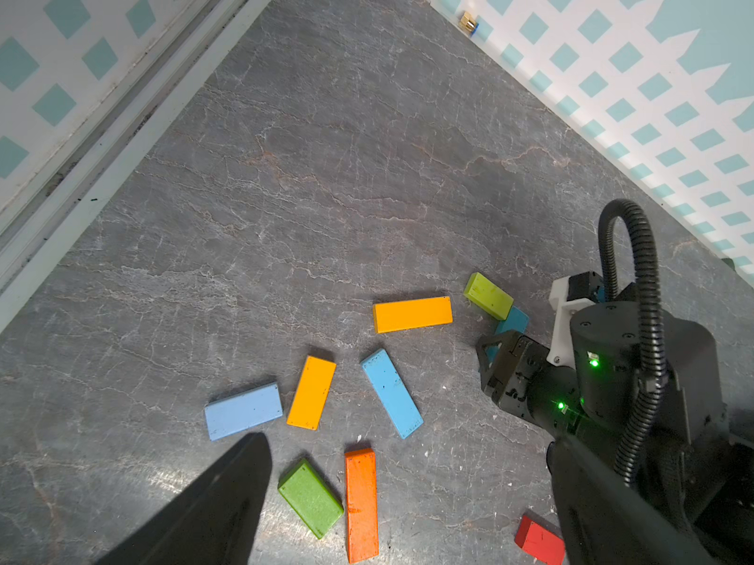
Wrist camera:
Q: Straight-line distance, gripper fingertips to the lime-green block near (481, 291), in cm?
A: 30.5cm
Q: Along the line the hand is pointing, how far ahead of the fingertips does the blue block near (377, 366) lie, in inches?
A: 7.5in
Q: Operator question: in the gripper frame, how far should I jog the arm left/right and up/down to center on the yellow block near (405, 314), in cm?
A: 0.2cm left, 10.6cm down
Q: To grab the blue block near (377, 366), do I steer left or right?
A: left
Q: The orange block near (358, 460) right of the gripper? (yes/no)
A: no
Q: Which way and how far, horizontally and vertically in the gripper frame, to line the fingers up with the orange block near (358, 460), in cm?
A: 4.9cm left, 20.6cm down
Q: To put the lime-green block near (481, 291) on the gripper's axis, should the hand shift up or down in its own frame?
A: down
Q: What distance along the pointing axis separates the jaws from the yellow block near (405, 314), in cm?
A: 22.9cm
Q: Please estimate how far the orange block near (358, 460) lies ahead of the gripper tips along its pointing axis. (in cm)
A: 13.8cm
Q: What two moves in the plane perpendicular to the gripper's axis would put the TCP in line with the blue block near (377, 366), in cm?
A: 3.2cm left, 14.1cm down
